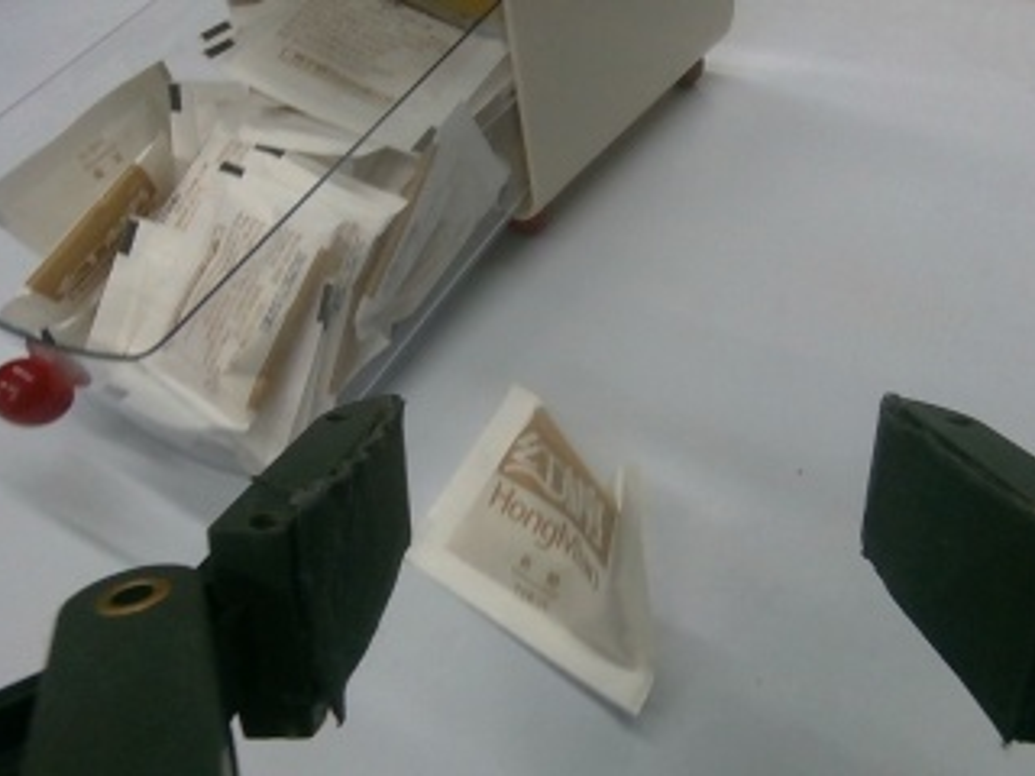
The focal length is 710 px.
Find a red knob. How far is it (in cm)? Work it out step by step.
Location: (30, 389)
Edges: (30, 357), (30, 425)
Span in pixels = 425 - 357 = 68 px
Real span: about 1.7 cm
Distance from the camera = focal length * real span / span in pixels = 710 * 1.7 / 68 = 17.8 cm
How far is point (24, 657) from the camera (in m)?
0.159
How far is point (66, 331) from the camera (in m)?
0.192
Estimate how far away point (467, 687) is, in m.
0.147
